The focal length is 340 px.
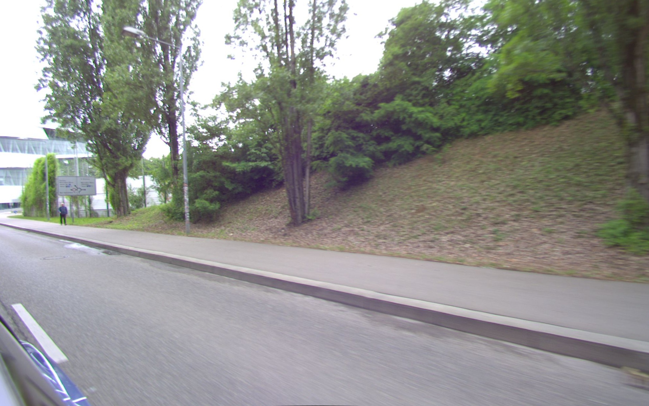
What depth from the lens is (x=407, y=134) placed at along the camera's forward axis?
15.3 metres

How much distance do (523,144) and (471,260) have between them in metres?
6.70

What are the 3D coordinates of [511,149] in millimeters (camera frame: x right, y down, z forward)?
(6802, -1809, 11940)

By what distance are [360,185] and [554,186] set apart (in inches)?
273

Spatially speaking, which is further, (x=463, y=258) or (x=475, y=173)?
(x=475, y=173)

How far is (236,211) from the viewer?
17.8 metres

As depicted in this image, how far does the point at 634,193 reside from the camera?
8092mm

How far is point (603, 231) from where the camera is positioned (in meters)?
7.20

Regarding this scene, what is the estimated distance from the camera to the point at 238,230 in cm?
1520

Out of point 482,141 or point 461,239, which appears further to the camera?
point 482,141

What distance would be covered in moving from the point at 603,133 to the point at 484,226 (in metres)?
5.33

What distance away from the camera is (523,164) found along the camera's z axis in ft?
35.7

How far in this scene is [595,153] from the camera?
987 cm

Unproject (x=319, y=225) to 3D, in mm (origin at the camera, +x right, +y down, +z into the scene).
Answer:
(8, 874, 12645)

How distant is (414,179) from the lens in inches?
506

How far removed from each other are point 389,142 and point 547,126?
5.83 meters

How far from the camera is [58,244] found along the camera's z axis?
14.9 m

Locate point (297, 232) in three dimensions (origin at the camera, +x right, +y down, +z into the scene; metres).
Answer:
(-0.81, 1.09, 12.41)

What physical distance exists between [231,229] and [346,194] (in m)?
5.62

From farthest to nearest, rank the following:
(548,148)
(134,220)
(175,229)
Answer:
(134,220) > (175,229) > (548,148)

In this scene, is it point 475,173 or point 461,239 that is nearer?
point 461,239

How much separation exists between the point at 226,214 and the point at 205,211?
44.2 inches

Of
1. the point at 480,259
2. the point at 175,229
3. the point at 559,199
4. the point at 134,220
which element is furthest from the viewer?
the point at 134,220
